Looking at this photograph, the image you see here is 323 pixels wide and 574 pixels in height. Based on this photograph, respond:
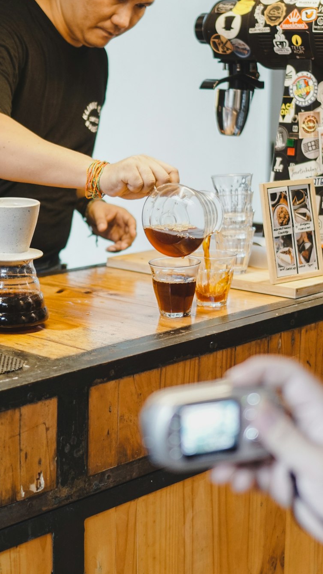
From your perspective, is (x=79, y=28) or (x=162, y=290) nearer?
(x=162, y=290)

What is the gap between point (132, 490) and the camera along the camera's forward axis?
4.98ft

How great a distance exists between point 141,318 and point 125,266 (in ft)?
1.68

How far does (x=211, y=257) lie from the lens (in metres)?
1.76

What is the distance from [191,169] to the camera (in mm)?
4277

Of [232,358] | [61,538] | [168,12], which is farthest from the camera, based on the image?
[168,12]

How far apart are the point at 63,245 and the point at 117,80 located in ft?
5.01

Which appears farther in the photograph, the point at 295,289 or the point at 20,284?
the point at 295,289

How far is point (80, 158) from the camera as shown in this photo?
70.8 inches

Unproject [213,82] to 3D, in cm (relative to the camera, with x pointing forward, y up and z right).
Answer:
(227, 56, 14)

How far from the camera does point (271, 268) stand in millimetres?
1928

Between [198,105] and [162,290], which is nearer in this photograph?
[162,290]

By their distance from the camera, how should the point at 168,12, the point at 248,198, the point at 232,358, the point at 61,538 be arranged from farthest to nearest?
the point at 168,12, the point at 248,198, the point at 232,358, the point at 61,538

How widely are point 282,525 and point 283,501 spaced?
3.80 feet

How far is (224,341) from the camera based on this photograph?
1.63 metres

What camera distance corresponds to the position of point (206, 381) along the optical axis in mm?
1618

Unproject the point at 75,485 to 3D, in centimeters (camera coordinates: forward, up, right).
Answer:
(141, -33, -14)

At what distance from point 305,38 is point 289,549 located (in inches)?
47.8

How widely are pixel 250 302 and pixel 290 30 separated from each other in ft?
2.33

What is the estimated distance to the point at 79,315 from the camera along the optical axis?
1.73m

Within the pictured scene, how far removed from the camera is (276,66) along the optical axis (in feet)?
7.30

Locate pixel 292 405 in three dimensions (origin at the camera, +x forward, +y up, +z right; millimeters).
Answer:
(766, -109, 119)

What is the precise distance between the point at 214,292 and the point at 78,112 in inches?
37.0
